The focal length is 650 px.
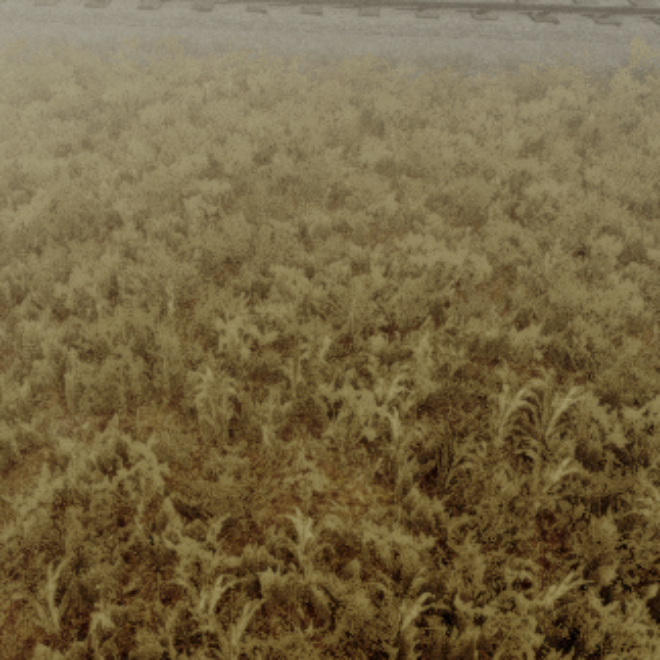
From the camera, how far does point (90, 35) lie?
429 inches

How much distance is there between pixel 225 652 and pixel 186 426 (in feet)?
6.05

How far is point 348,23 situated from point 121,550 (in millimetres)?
10307

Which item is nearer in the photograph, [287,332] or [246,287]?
[287,332]

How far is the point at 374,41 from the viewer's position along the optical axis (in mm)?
11261

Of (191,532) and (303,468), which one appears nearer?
(191,532)

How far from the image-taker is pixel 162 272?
631 cm

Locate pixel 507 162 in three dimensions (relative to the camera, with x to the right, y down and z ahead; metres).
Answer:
(2.11, -2.07, 8.08)

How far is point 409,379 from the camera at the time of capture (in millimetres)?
5566

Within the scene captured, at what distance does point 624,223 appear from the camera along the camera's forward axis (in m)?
7.77

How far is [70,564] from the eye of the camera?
4377 mm

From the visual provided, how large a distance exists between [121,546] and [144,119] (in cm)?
627

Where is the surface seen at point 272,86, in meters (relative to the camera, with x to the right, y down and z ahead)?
(-0.87, -3.76, 9.58)

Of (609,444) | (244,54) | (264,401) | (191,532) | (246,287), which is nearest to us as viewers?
(191,532)

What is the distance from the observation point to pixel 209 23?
37.4ft

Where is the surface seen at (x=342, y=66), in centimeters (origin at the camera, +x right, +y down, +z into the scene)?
(21, -435, 1033)

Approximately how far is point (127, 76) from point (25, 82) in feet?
5.64

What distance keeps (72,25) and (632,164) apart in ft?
31.8

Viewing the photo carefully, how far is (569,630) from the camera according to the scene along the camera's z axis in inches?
187

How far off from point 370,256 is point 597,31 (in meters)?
7.88

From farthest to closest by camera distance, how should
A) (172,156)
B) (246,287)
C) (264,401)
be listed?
(172,156) → (246,287) → (264,401)

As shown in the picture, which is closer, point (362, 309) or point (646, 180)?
point (362, 309)

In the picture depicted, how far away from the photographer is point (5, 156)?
812 centimetres
